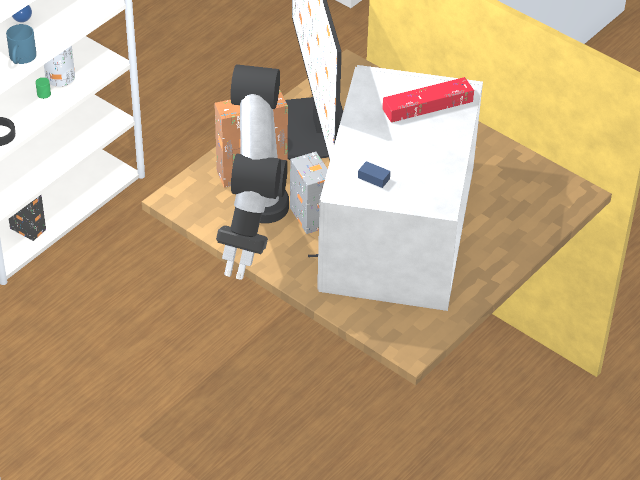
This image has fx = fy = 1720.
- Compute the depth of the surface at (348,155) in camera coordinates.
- 3.8 m
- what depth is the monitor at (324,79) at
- 3.9 m
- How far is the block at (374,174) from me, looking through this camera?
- 3.7 m
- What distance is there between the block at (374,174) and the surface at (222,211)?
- 0.5 m
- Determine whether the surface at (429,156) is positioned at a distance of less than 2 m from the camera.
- no
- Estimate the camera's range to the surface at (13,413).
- 4.6 m
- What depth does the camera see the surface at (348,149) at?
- 3.8 m
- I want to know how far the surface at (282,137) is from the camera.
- 4.0 m
